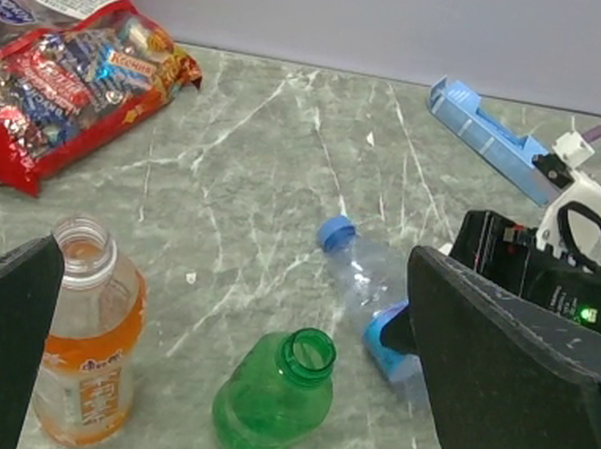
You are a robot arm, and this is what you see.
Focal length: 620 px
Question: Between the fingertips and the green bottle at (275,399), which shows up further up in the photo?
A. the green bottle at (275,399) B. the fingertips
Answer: B

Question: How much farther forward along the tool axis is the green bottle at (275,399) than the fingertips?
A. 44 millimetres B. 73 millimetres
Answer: A

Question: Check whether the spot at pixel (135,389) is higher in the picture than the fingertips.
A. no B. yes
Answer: A

